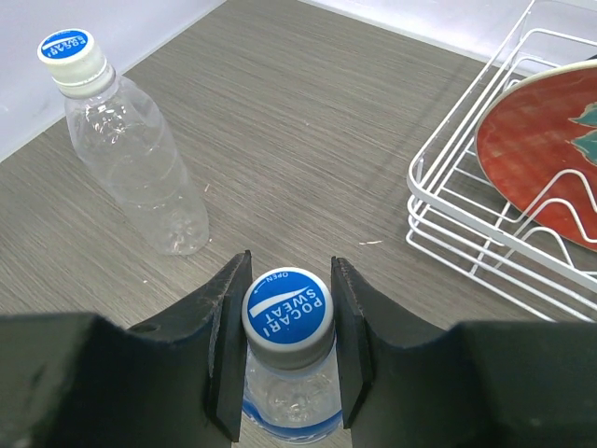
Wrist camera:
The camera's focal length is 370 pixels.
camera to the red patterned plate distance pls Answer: about 26.7 centimetres
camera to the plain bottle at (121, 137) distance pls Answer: about 23.0 centimetres
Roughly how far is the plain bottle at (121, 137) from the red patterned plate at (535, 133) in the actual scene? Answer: about 29.0 centimetres
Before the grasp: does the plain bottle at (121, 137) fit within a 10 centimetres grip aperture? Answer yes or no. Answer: yes
